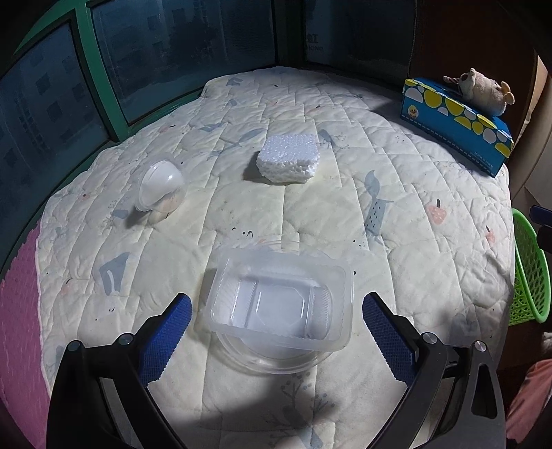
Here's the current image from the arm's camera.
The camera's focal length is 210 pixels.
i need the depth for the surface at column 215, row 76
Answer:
About 19.2 inches.
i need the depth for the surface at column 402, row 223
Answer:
About 7.2 inches.
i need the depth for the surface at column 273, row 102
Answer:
About 14.5 inches.
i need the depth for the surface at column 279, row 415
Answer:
About 4.1 inches.
